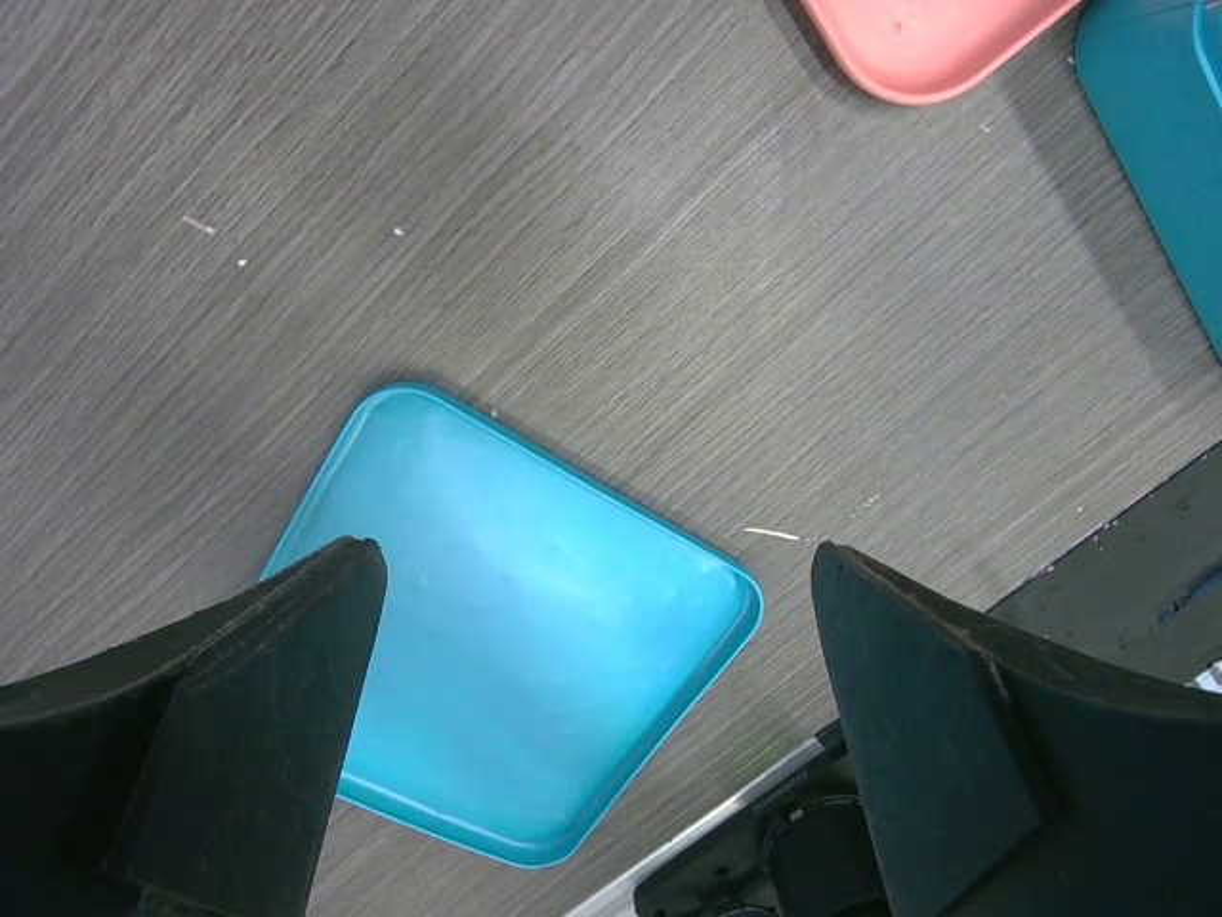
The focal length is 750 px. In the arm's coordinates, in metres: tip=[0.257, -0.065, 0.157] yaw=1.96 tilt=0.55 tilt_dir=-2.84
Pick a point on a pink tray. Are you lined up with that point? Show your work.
Pink tray: pixel (913, 52)
Spot straight below the gripper: (579, 388)
Offset right in the image ≈ 0.112 m
Offset up in the image ≈ 0.115 m
Image right, in the arm's axes = (cos(yaw), sin(yaw)) = (cos(1.96), sin(1.96)) = (-0.379, 0.925)
Image up, in the arm's axes = (-sin(yaw), cos(yaw)) = (-0.925, -0.379)
Move = offset right × image right + offset up × image up = 0.112 × (-0.379, 0.925) + 0.115 × (-0.925, -0.379) = (-0.149, 0.060) m
Goal = tip + move = (0.257, -0.065) + (-0.149, 0.060) = (0.108, -0.005) m
Distance to move = √((-0.149)² + 0.060²) = 0.161 m
Lined up (within 0.02 m)? 0.161 ≥ 0.02, so no
